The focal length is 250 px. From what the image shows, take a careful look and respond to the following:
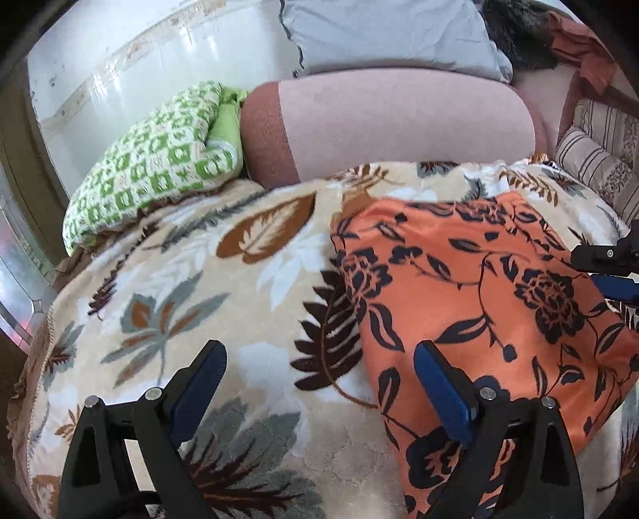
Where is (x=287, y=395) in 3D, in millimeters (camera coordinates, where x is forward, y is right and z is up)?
(168, -23, -92)

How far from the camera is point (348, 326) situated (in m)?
0.203

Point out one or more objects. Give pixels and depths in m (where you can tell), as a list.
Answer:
- pink bolster [399,127]: 0.394 m
- grey pillow [380,35]
- beige leaf-patterned blanket [179,319]: 0.237 m
- green-and-white patterned pillow [159,159]: 0.328 m

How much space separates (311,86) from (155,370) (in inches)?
21.22

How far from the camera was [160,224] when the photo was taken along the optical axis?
1.179 feet

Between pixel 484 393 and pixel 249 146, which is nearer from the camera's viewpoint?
pixel 484 393

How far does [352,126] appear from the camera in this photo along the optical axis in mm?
398

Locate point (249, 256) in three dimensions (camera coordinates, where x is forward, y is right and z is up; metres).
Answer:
(0.293, -0.085, 0.021)

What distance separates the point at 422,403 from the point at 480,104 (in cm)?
60.7

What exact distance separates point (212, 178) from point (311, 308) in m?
0.293

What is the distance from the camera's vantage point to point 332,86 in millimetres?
384

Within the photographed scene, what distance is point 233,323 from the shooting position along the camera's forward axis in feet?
0.736

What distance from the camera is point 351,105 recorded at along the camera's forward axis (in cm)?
38.3

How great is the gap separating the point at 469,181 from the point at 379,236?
0.269 m

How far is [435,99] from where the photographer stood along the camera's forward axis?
0.369 m

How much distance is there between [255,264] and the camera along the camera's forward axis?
0.920 ft

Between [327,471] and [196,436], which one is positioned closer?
[327,471]

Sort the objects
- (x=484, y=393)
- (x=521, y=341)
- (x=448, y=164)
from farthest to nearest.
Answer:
(x=448, y=164) → (x=521, y=341) → (x=484, y=393)
